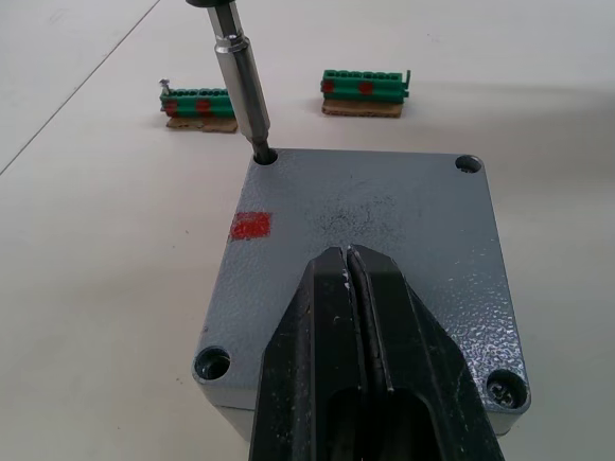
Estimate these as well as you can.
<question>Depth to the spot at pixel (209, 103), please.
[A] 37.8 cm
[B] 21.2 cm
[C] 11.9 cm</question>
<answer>B</answer>
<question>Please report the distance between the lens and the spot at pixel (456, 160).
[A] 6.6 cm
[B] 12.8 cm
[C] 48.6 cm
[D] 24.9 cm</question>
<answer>B</answer>
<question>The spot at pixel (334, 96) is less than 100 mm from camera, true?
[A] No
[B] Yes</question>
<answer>A</answer>
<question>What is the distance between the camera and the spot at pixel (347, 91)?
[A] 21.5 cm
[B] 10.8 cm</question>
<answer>A</answer>
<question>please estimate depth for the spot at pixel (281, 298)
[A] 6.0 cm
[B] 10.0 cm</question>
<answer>B</answer>
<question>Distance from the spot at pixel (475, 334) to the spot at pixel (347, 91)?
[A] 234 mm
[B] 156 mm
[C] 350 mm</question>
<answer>B</answer>
